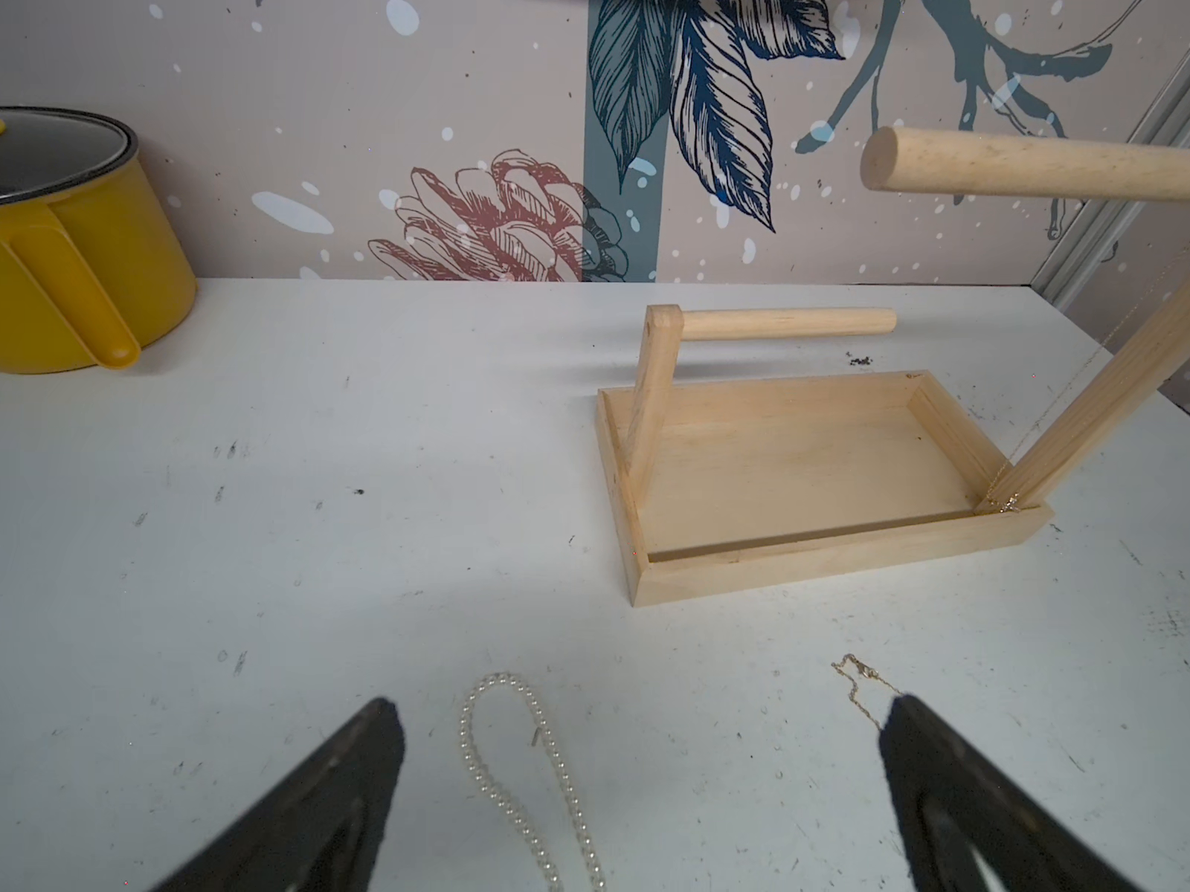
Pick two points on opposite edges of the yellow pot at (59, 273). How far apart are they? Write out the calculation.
Real size ≈ 18.4 cm
Edges: (62, 110), (62, 370)
Size in pixels = 370 − 110 = 260 px
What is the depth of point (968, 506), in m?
0.40
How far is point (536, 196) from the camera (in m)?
0.52
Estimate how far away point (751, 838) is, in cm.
23.8
